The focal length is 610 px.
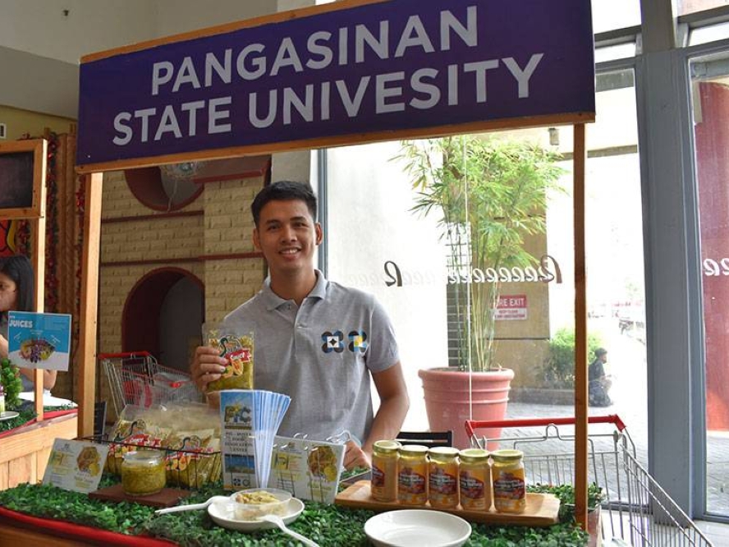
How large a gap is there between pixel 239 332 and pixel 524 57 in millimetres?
1119

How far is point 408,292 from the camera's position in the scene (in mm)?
5198

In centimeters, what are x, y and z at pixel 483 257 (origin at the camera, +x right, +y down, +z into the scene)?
(94, -13, 486)

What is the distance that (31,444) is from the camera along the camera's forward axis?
316cm

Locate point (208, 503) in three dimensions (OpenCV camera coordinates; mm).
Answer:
(-408, 598, 1578)

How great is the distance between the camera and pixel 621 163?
14.8 feet

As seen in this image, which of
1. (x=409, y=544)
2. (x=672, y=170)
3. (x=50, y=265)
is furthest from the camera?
(x=50, y=265)

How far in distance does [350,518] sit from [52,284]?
6.70 m

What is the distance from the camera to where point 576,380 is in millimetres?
1492

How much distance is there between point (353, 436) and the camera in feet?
7.48

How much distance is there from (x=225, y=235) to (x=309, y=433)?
13.4 feet

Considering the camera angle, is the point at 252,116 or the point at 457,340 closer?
the point at 252,116

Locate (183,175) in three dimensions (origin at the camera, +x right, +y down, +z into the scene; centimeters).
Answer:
(-208, -112, 694)

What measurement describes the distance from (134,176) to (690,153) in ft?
18.7

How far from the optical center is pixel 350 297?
2.48 m

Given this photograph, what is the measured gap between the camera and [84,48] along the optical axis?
664 cm

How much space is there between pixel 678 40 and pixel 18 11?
6.08 m

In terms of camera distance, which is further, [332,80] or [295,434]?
[295,434]

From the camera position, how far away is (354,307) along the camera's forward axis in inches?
96.1

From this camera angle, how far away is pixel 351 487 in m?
1.69

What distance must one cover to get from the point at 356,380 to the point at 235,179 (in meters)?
4.11

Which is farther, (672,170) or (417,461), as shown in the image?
(672,170)

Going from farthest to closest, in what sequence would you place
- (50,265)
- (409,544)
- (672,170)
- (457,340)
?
(50,265)
(457,340)
(672,170)
(409,544)
